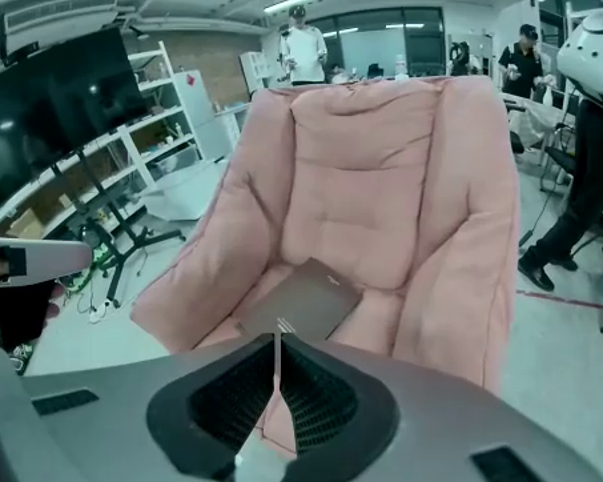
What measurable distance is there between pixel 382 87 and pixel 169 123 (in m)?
3.23

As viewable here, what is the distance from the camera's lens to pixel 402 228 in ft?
1.42

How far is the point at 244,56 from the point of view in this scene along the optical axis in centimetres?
347.0

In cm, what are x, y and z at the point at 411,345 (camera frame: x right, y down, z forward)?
(16.6, 15.4, 26.7)

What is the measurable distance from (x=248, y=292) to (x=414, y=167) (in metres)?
0.49

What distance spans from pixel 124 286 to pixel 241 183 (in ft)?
4.64

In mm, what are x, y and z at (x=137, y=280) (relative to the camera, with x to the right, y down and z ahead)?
(-1189, 299, 1184)

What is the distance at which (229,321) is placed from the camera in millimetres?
421

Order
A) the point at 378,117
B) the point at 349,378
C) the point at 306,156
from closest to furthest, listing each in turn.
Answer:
the point at 349,378
the point at 378,117
the point at 306,156

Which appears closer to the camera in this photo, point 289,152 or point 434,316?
point 434,316

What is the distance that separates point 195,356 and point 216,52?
202.99 inches

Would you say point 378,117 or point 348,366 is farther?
point 378,117

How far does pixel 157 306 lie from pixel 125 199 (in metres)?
2.57

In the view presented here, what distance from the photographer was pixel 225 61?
323.3 cm

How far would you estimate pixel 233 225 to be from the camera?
0.45 meters

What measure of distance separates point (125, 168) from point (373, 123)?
2.67 m

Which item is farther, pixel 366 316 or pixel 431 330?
pixel 366 316

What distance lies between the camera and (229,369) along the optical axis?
6.9 centimetres

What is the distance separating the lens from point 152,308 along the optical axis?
316 mm

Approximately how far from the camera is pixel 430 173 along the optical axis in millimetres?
384

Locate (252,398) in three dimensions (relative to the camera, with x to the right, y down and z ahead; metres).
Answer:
(-0.022, 0.078, 0.082)

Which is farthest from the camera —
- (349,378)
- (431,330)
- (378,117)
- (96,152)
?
(96,152)

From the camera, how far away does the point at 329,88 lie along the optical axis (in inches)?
17.50
